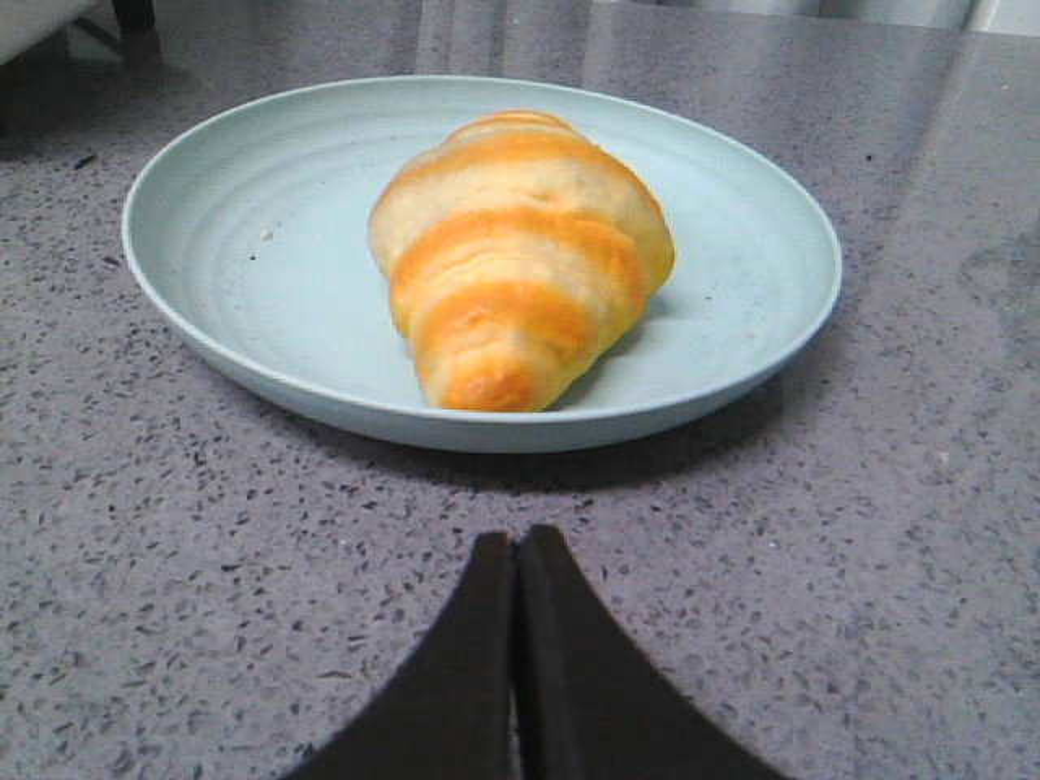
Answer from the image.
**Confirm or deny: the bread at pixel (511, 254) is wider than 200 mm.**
nope

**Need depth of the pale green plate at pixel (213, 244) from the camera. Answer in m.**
approximately 0.240 m

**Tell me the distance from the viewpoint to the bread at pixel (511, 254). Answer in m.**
approximately 0.188 m

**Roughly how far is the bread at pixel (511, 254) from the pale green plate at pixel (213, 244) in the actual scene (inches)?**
approximately 4.1 in

